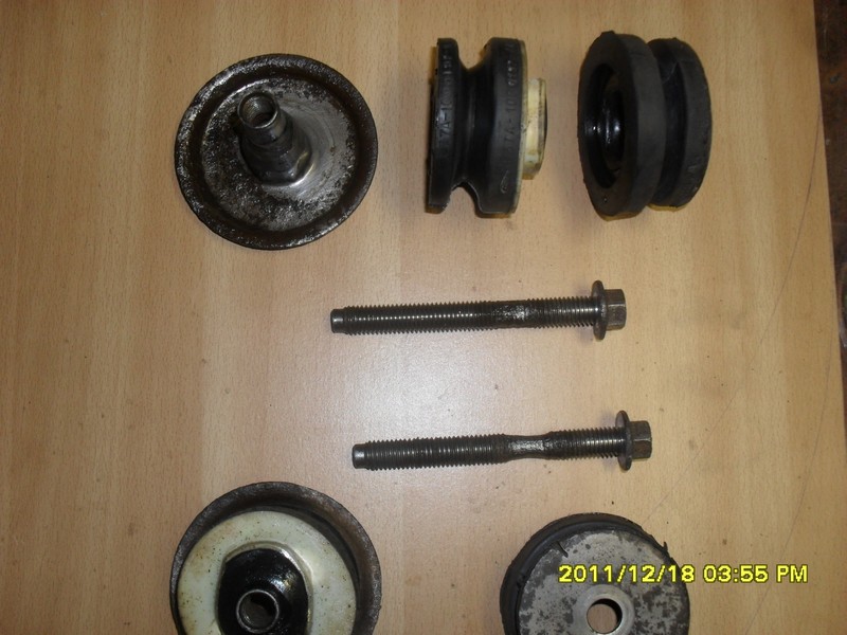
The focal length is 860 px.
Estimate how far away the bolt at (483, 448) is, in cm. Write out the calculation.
Edge pixels: (356, 444), (653, 444)
True size ≈ 11.6 cm
Size in pixels = 653 - 356 = 297 px
Distance from the camera = focal length × true size / size in pixels = 860 × 11.6 / 297 = 33.6 cm
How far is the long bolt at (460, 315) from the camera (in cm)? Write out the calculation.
Edge pixels: (332, 310), (626, 310)
True size ≈ 11.7 cm
Size in pixels = 626 - 332 = 294 px
Distance from the camera = focal length × true size / size in pixels = 860 × 11.7 / 294 = 34.2 cm
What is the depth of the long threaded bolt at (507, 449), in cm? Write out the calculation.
Edge pixels: (354, 445), (652, 443)
True size ≈ 11.7 cm
Size in pixels = √((652 - 354)² + (445 - 443)²) = 298 px
Distance from the camera = focal length × true size / size in pixels = 860 × 11.7 / 298 = 33.8 cm
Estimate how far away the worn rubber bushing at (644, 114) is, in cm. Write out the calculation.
Edge pixels: (630, 35), (630, 217)
True size ≈ 7.0 cm
Size in pixels = 217 - 35 = 182 px
Distance from the camera = focal length × true size / size in pixels = 860 × 7.0 / 182 = 33.1 cm
